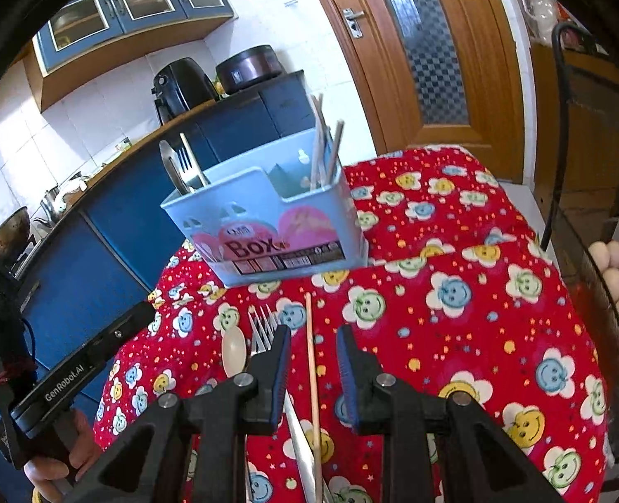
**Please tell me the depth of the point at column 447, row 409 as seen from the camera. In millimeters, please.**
I'd say 60 millimeters.

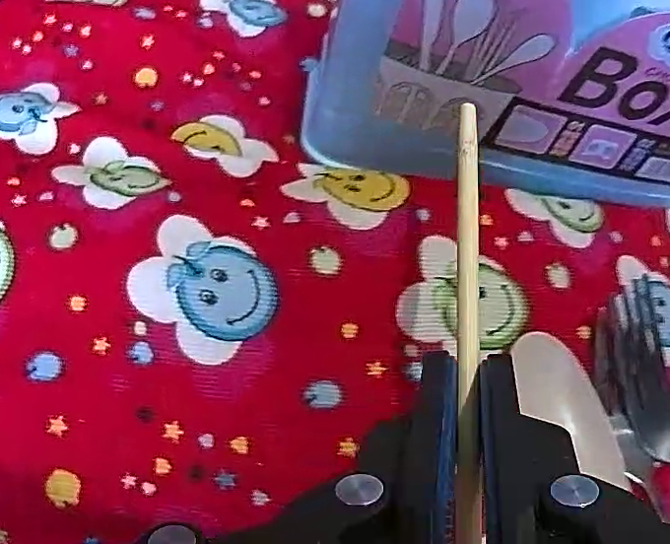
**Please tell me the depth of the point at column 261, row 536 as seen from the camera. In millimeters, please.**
I'd say 78 millimeters.

